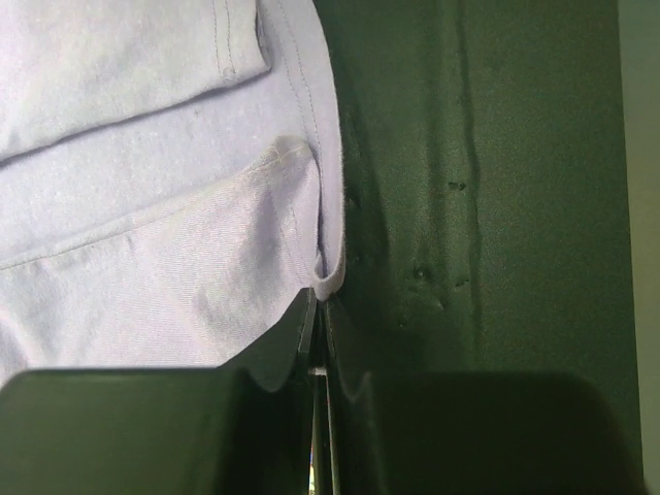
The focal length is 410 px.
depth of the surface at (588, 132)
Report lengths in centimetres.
approx. 14.8 centimetres
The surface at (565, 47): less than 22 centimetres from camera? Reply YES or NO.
YES
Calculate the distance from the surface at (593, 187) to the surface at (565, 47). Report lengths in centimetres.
approx. 5.3 centimetres
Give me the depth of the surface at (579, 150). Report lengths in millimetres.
approx. 148 millimetres
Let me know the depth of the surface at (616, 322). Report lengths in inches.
approx. 5.8 inches
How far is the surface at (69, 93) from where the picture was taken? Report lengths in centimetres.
approx. 19.6 centimetres
